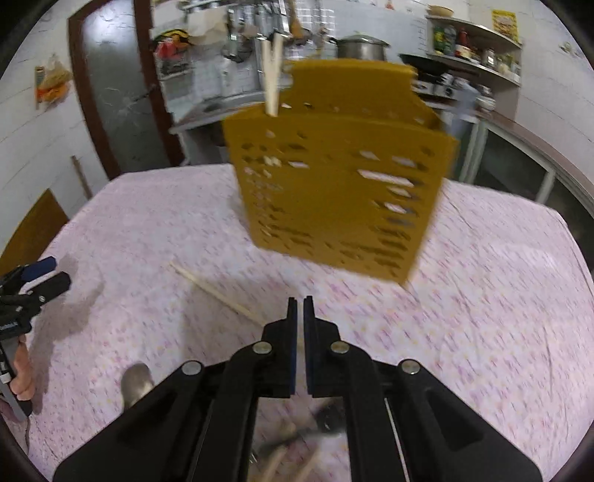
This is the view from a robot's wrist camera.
Operator: Which is nearer to the camera, would you say: the spoon near 136,382 or the spot at pixel 367,391?
Robot: the spot at pixel 367,391
Operator: Which is closest to the camera between the spot at pixel 453,191 and the yellow slotted utensil holder near 334,185?
Robot: the yellow slotted utensil holder near 334,185
Operator: ok so the spot at pixel 293,131 and the spot at pixel 312,259, which one is further away from the camera in this shot
Robot: the spot at pixel 312,259
Operator: Could you check which is nearer to the camera, the spot at pixel 370,341 or the spot at pixel 295,281?
Robot: the spot at pixel 370,341
Operator: Check whether the distance from the camera to the spot at pixel 468,175 exceeds 70 inches. True or false?
Robot: false
Operator: What is the distance between the yellow slotted utensil holder near 334,185 and the spot at pixel 453,191, measured point to point? No need to be exact.
Robot: 9 inches
